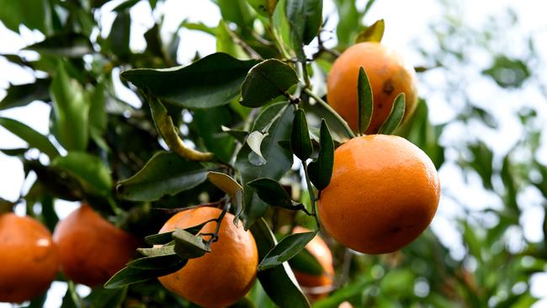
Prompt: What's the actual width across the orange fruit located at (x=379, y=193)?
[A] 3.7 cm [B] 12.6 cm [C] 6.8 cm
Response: [C]

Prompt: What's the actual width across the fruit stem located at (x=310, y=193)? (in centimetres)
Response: 0.3 cm

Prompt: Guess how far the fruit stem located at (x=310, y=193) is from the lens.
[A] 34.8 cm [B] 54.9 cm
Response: [B]

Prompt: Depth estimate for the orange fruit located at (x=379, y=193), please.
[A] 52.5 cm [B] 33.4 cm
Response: [A]

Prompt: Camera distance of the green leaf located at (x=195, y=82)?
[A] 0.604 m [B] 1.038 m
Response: [A]

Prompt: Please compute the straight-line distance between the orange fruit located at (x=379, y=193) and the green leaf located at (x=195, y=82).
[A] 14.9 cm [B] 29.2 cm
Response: [A]

